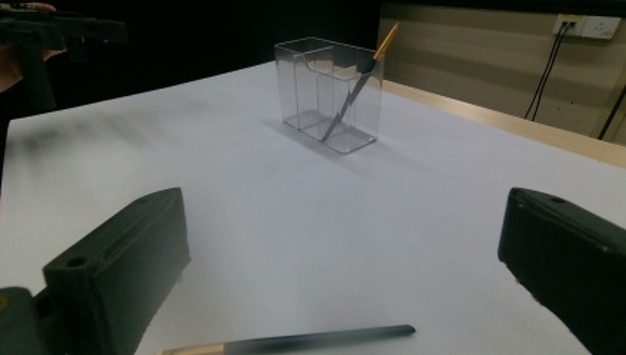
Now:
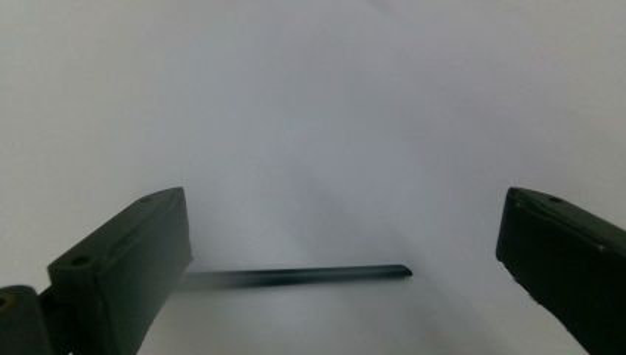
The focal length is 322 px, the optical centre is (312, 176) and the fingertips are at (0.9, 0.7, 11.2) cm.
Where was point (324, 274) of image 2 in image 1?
[331, 336]
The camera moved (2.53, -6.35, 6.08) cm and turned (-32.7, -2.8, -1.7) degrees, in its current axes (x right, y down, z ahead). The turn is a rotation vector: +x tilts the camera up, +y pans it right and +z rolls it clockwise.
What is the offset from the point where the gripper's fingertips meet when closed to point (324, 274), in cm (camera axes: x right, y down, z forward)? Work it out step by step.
Match in image 1: (331, 336)
Lens distortion: small
Corrected for the turn = (331, 336) rotated by (32.7, 2.8, 1.7) degrees = (343, 141)
Shift in y = 141 - 274 = -133 px
Pixels from centre = 141 - 176 = -35 px
Depth = (focal length × move down - pixels from centre × move ahead) / shift = (322 × (-6.35) - (-35) × 6.08) / (-133) = (-2044.7 - (-212.8)) / (-133) = -1831.9 / (-133) = 13.8 cm
Right of the camera = (x - centre x) × depth / focal length = (324 - 312) × 13.8 / 322 = 0.5 cm
Down from the camera = (y - centre y) × depth / focal length = (274 - 176) × 13.8 / 322 = 4.2 cm
From the fingertips = (right, down, depth) - fingertips = (0.5, 4.2, 13.8) - (0.9, 0.7, 11.2) = (-0.4, 3.5, 2.6) cm
Would the fingertips close on that exact spot? no
